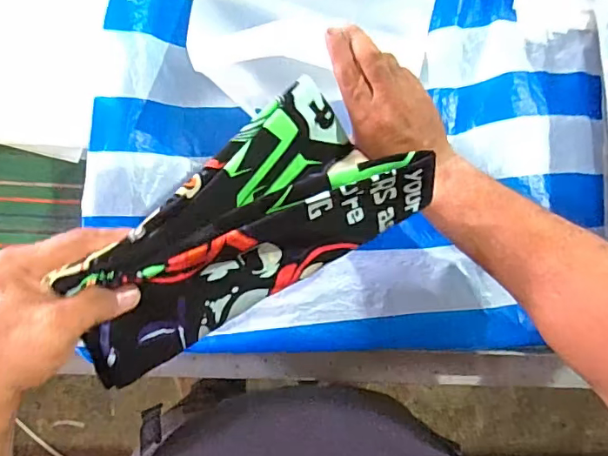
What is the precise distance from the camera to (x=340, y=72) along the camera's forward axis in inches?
16.89

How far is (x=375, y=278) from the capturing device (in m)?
0.478

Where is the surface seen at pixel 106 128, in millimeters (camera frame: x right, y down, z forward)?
(-188, -95, 472)

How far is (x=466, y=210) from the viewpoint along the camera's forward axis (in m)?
0.414

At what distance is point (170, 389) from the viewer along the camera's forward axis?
127.7cm

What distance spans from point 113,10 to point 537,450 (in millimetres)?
575

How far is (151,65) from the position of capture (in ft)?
1.601

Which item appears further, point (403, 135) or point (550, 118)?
point (550, 118)

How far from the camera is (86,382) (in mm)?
1252

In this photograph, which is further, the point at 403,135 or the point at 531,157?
the point at 531,157

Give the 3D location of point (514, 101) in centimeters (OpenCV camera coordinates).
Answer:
(21.8, -13.2, 54.5)

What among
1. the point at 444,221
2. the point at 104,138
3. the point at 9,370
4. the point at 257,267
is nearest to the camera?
the point at 9,370

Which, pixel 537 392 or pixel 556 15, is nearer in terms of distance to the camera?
pixel 537 392

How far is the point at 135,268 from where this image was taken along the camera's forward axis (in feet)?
1.090

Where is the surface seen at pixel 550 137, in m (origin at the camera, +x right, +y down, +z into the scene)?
(0.251, -0.092, 0.539)

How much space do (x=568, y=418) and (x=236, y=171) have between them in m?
0.376

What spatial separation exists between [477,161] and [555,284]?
0.654ft

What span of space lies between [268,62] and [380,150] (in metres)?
0.170

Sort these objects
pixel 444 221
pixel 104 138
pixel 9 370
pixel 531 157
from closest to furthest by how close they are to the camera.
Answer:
pixel 9 370 → pixel 444 221 → pixel 104 138 → pixel 531 157

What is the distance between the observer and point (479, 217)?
40.7 centimetres

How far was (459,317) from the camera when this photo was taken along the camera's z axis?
49.0 cm

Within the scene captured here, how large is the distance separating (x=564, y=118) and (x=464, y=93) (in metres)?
0.104

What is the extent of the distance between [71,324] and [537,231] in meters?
0.331
